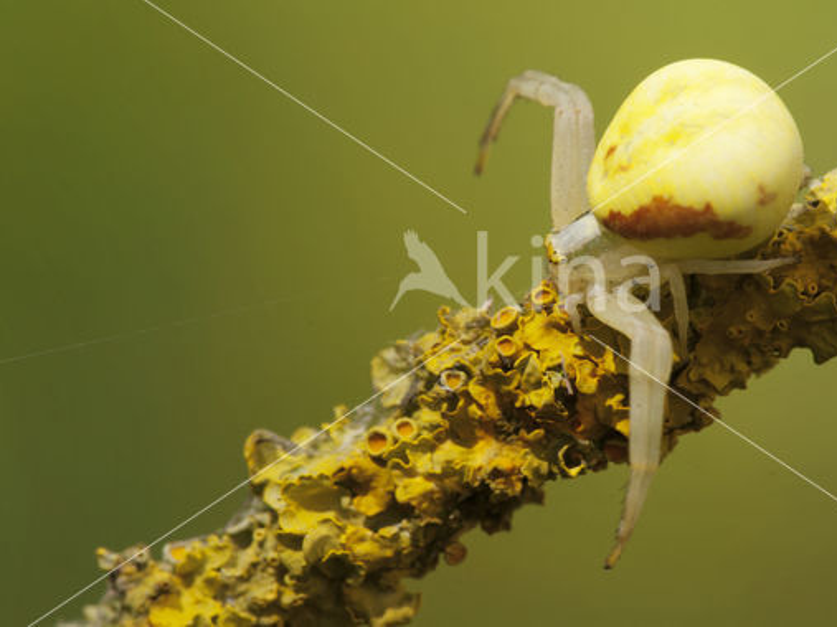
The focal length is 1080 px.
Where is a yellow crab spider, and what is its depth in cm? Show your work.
Location: (661, 213)
Edges: (606, 565), (690, 60)
Apparent size = √((690 - 606)² + (565 - 60)²) = 512 px
Actual size ≈ 1.7 cm
Distance from the camera = focal length × actual size / apparent size = 1080 × 1.7 / 512 = 3.6 cm
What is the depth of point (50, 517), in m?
0.047
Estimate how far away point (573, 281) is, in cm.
4.0
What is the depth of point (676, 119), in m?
0.035
